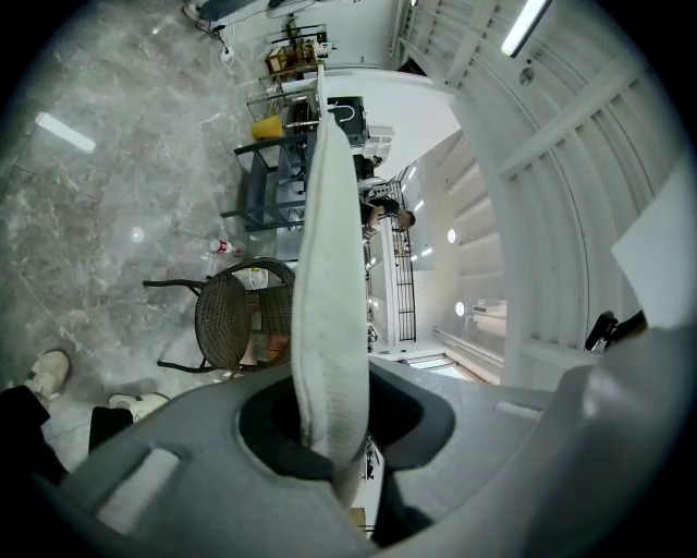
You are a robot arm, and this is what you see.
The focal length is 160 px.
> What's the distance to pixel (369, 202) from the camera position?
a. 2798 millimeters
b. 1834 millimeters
b
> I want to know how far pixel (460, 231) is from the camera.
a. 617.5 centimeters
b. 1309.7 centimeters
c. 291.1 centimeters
a
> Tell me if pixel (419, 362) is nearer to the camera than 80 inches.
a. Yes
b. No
b
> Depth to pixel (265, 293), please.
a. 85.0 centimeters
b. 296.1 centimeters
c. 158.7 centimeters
a
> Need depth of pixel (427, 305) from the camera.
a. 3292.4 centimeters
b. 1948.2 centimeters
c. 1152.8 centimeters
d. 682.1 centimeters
d
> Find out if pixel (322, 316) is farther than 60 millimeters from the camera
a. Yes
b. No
a
